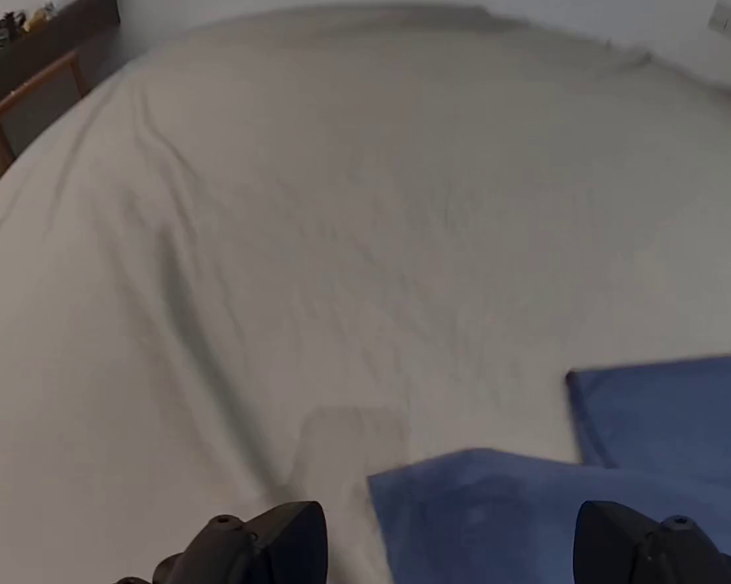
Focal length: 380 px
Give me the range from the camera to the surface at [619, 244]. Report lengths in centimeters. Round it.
26
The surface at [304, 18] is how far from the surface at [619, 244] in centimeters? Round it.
95
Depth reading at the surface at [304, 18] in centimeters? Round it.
82
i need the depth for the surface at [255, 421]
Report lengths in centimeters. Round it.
19
